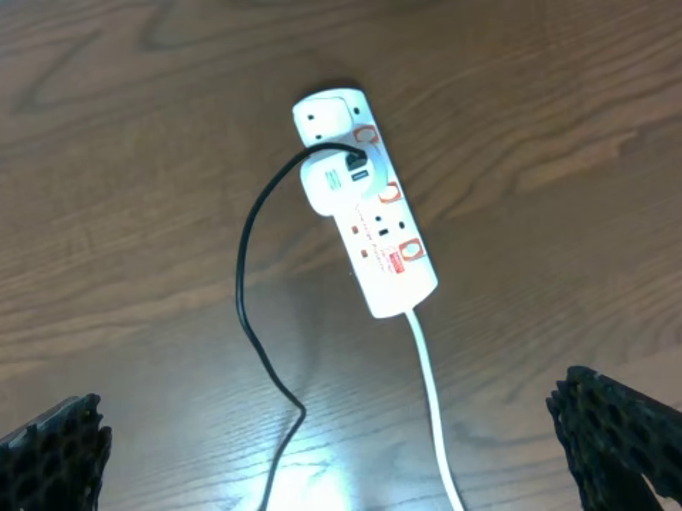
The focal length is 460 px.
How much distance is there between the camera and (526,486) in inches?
17.29

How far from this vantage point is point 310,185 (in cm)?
37.8

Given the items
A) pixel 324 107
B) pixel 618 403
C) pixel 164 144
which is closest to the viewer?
pixel 618 403

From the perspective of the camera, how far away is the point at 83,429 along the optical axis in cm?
8.6

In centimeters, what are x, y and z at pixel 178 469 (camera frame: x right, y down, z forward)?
(-15.6, 20.5, 43.1)

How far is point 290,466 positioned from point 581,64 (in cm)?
46.6

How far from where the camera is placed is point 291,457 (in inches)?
17.07

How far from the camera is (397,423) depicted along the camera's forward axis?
1.431 ft

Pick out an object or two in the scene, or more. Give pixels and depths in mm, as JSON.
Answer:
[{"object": "switch", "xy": [390, 190], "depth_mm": 414}, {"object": "plug", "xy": [330, 180], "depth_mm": 378}]

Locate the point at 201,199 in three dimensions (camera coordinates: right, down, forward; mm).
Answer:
(-134, -54, 432)

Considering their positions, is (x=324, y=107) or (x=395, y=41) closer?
(x=324, y=107)

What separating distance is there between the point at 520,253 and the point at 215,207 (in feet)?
0.95

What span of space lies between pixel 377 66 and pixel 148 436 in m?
0.41

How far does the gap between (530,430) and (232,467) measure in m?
0.28

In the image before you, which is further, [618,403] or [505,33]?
[505,33]

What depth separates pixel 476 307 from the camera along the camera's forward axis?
43.9 centimetres

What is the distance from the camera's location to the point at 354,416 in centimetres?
43.5

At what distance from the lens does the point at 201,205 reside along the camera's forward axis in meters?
0.43
